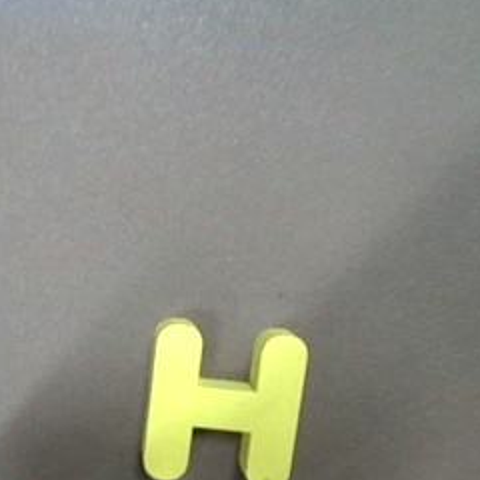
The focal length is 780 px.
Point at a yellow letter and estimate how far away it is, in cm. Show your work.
Pixel: (261, 409)
Opposite edges: (150, 397), (299, 412)
Size in pixels = √((299 − 150)² + (412 − 397)²) = 150 px
Physical size ≈ 2.9 cm
Distance = focal length × physical size / size in pixels = 780 × 2.9 / 150 = 15.1 cm
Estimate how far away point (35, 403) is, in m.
0.160
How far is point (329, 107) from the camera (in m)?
0.148
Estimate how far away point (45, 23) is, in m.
0.146
